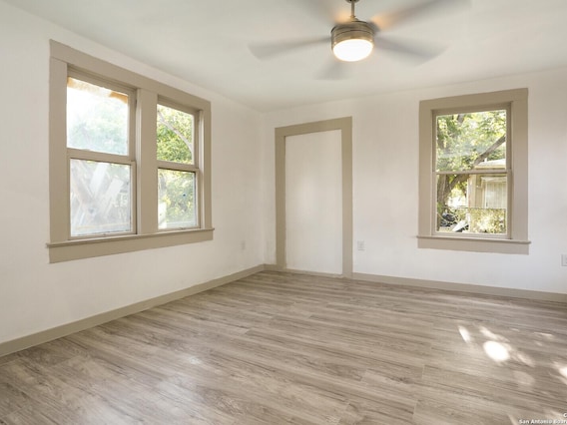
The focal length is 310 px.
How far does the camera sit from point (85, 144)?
282 centimetres

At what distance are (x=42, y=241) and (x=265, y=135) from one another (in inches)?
136

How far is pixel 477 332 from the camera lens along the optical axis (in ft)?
8.39

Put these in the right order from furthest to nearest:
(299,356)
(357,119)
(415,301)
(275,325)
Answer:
(357,119) > (415,301) > (275,325) > (299,356)

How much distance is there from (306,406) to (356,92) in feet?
12.2

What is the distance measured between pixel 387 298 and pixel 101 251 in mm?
2974

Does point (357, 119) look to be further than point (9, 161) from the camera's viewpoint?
Yes

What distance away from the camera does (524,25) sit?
8.28 ft

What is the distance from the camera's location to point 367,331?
2.59 meters

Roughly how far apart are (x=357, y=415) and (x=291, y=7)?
8.73ft

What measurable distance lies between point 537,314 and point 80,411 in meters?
3.75

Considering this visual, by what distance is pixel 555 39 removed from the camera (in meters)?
2.74

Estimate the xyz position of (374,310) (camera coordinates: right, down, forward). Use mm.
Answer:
(917, 986, 3112)

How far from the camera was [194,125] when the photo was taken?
3994 millimetres

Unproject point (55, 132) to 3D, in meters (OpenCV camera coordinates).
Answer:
(-1.84, -0.65, 2.54)

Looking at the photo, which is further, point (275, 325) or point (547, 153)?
point (547, 153)

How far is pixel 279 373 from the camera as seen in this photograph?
196cm

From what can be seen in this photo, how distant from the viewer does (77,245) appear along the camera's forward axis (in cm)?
268

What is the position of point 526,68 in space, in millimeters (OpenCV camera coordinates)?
(2643, -1566, 3356)

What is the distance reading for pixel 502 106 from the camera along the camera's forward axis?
3696 millimetres

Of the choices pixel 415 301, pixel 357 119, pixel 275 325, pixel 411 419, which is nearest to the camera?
pixel 411 419

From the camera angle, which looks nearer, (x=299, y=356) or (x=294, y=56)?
(x=299, y=356)

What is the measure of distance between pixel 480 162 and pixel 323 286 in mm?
2489
